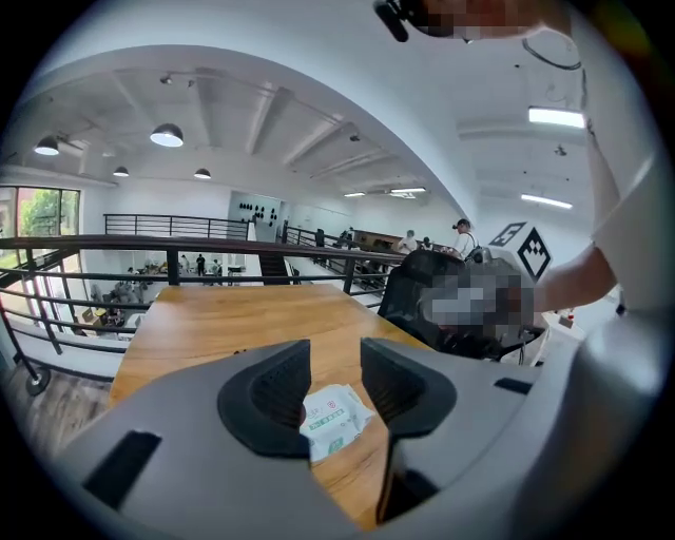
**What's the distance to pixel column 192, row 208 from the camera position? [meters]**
About 4.02 m.

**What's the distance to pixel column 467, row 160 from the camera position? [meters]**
About 2.47 m.

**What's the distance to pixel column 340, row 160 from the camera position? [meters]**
About 4.49 m.

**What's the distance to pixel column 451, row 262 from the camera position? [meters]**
About 0.63 m.

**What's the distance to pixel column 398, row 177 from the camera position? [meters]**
About 4.58 m.

